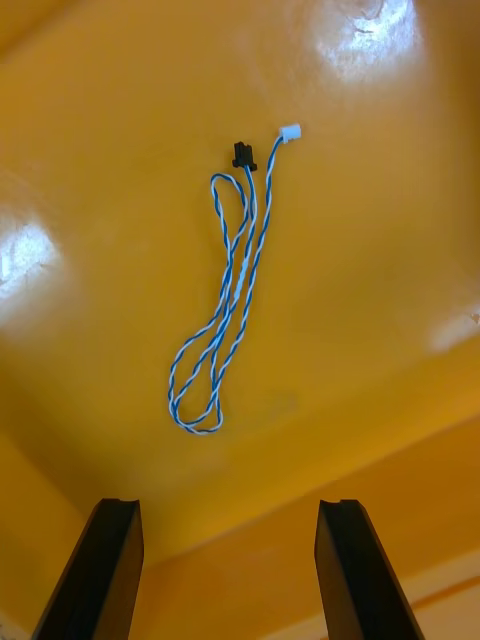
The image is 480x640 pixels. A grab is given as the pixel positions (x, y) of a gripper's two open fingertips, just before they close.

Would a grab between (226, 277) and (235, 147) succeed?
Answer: No

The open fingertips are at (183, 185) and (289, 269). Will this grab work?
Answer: No

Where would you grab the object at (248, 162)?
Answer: [[192, 232], [279, 230]]

